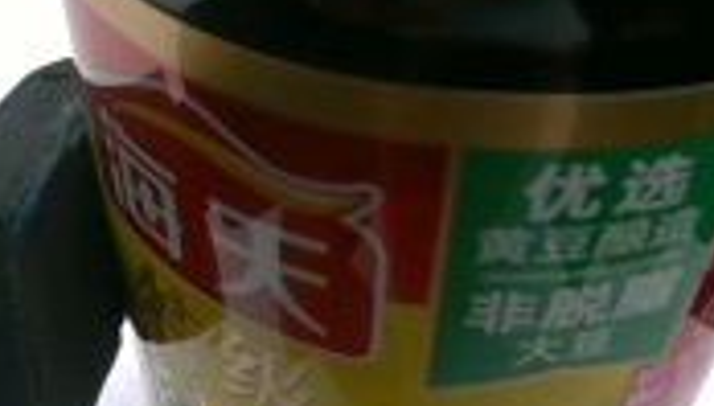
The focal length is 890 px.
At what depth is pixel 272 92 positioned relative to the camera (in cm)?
5.0

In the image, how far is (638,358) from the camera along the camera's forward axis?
0.064 metres

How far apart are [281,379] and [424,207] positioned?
0.020 metres

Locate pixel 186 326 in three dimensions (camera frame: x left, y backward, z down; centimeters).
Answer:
(1.2, -6.3, 0.9)

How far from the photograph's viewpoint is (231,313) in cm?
6.1

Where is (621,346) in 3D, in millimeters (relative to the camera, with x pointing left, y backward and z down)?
(-19, -62, 10)

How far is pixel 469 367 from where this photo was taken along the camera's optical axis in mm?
61

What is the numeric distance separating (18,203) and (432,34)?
0.041m

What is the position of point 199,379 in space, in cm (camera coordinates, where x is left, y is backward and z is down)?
(1.2, -6.7, 1.3)

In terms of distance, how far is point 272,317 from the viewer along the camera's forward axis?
0.062 meters

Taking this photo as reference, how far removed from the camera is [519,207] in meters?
0.052

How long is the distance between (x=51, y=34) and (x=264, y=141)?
0.243 meters

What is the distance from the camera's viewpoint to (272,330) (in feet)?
0.206

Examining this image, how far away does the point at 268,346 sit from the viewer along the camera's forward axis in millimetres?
63

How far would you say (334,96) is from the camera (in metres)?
0.049

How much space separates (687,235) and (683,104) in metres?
0.011
